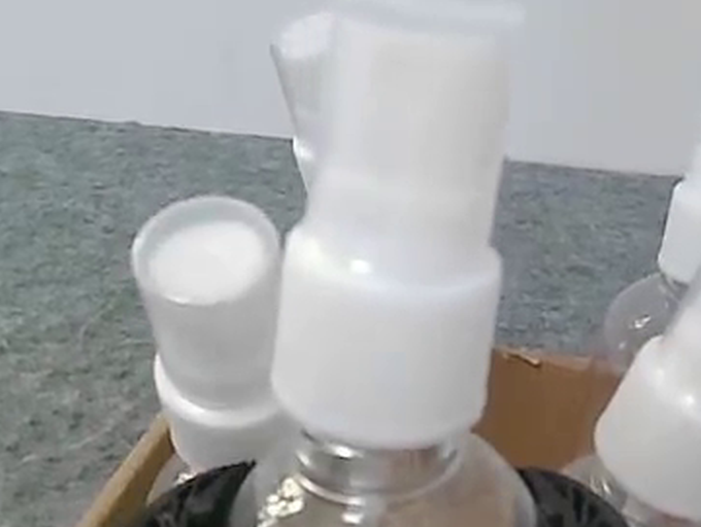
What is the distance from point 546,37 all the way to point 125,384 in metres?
0.269

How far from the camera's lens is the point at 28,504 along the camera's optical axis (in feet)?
0.889

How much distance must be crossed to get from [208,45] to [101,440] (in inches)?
10.16

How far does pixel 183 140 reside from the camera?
1.630ft

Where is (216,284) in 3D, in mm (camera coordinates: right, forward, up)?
(-17, 114, -3)

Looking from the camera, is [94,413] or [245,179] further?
[245,179]

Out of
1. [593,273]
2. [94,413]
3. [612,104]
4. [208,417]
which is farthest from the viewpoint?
[612,104]

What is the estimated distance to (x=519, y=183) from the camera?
1.507 ft

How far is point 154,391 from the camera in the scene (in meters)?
0.314

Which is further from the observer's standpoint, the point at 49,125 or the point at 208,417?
the point at 49,125

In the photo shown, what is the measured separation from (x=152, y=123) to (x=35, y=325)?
195 mm

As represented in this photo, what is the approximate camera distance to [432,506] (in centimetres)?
10.2

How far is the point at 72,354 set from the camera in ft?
1.095

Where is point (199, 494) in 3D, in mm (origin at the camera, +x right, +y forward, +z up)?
(-20, 116, -31)

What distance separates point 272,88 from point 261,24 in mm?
34

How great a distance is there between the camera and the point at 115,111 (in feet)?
1.691

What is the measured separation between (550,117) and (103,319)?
10.01 inches

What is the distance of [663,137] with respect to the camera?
0.460 metres

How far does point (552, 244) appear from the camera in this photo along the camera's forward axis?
1.339 ft

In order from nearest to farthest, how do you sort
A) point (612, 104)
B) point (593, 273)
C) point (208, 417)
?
point (208, 417), point (593, 273), point (612, 104)

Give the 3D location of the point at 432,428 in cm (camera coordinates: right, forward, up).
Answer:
(0.9, 9.2, -1.8)

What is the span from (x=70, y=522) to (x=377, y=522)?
190mm
